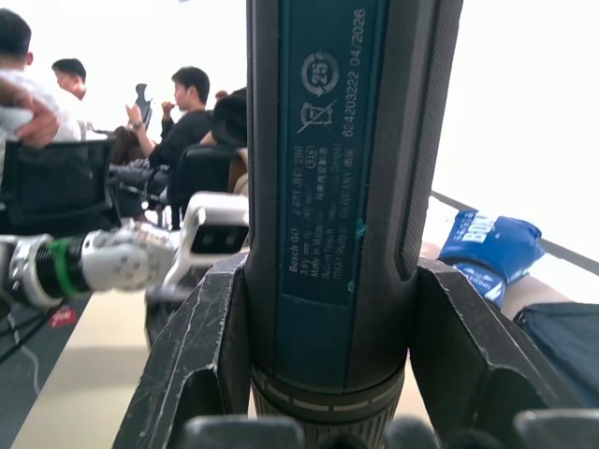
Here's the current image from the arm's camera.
> How much more depth does the surface at (517, 304) have than the surface at (433, 289)? Reply in plain English.
Around 52.6 cm deeper.
> What is the Euclidean distance between the surface at (433, 289) and the surface at (202, 313)? Reply in plain English.
Roughly 4.4 cm in a straight line.
> distance from camera to the surface at (242, 322)? Reply in plain English.
That's 7.4 cm.
> Give me the range from the camera to the surface at (24, 253). Reply in plain English.
Somewhere near 33.9 cm.
> Note to self: check how much farther the surface at (75, 275) is from the camera than the surface at (202, 313). Reply in plain English.
by 27.4 cm
> How far back from the lens is the surface at (421, 190)? Reply in plain English.
6.4 cm or so.
